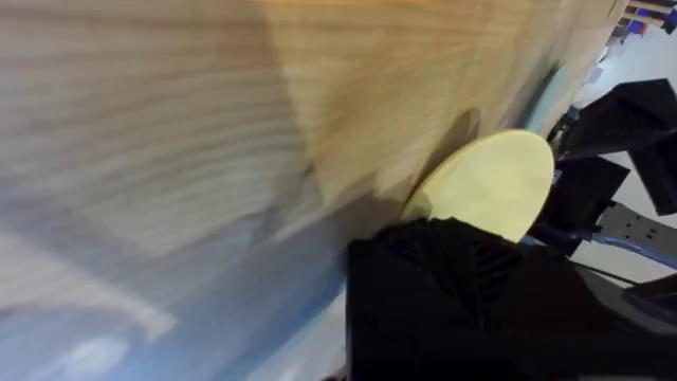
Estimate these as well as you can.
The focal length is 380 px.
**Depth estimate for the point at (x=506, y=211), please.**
Looks like 8.6 in.

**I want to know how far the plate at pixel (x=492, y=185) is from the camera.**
Approximately 8.1 in.

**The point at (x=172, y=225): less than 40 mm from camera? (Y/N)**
N.

